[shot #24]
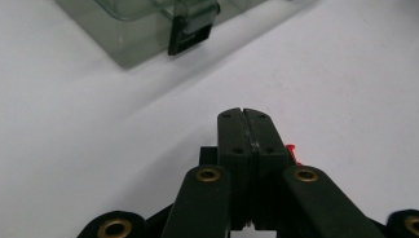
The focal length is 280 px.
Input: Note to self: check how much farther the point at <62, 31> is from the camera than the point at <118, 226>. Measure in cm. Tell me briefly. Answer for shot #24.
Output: About 8.6 centimetres further away.
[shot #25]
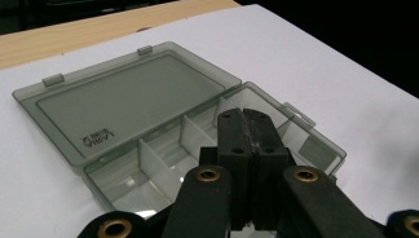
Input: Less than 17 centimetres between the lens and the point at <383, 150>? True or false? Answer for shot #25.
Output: False.
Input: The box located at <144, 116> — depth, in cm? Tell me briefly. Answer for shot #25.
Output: About 29.2 centimetres from the camera.
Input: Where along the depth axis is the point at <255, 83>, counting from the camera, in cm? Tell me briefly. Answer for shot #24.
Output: About 15.9 centimetres.
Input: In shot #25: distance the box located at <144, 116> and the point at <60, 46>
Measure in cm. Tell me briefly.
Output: Looks like 18.1 centimetres.
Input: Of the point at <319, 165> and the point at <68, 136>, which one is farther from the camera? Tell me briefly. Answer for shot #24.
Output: Farther: the point at <319, 165>
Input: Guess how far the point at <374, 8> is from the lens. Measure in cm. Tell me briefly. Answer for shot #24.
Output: It's 24.4 centimetres away.
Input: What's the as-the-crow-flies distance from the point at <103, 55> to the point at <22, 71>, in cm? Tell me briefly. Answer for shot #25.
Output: Around 9.1 centimetres, point to point.
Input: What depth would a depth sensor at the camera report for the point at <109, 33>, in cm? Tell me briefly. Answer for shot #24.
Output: 12.9 centimetres from the camera.
